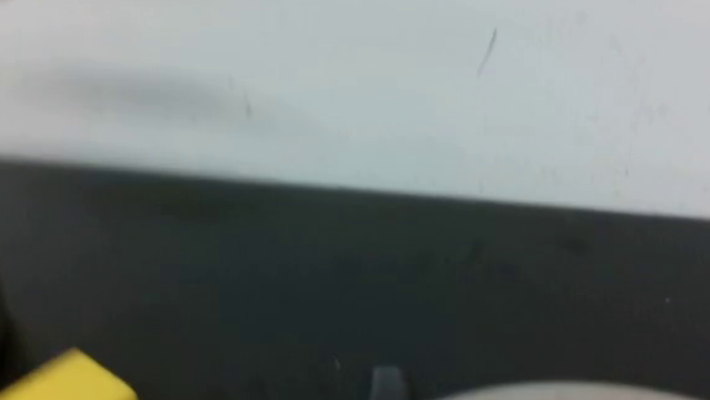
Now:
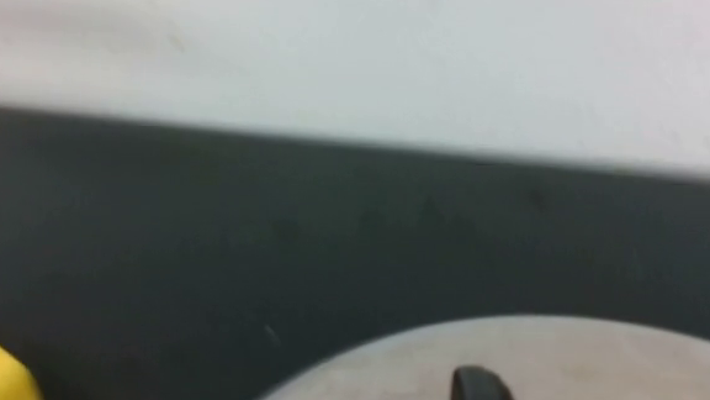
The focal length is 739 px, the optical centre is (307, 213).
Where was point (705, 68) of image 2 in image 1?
out of view
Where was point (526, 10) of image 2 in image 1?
[547, 42]
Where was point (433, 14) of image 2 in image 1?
[460, 47]
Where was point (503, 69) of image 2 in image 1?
[527, 96]
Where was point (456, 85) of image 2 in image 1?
[484, 111]
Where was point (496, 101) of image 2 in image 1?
[521, 125]
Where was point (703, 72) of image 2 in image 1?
out of view
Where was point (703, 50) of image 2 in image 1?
out of view
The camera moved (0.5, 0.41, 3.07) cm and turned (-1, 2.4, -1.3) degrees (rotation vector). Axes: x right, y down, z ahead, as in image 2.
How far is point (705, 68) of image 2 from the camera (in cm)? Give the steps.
Same point in image 1: out of view, so can't triangulate
Estimated depth ≈ 32.8 cm
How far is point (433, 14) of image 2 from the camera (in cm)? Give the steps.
Same point in image 1: (460, 47)
Lens distortion: small
Corrected for the turn = (460, 47) rotated by (1, -2.4, 1.3) degrees = (432, 38)
Shift in y = 38 − 14 = 24 px
Pixels from centre = 38 − 213 = -175 px
Depth = (focal length × move down − pixels from centre × move ahead) / shift = (739 × 0.41 − (-175) × 3.07) / 24 = (302.99 − (-537.25)) / 24 = 840.24 / 24 = 35.0 cm
